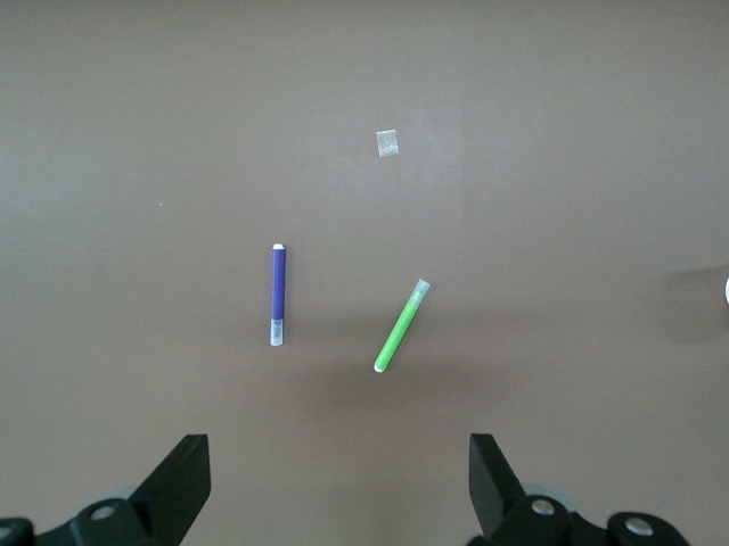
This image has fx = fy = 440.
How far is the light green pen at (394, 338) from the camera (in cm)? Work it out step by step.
True span: about 13.3 cm
Edges: (377, 371), (425, 281)
Span in pixels = sqrt((425 - 377)^2 + (371 - 281)^2) = 102 px
Depth = focal length * true span / span in pixels = 440 * 13.3 / 102 = 57.4 cm
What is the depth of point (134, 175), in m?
0.571
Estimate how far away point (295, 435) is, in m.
0.604
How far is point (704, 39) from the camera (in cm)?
49.7
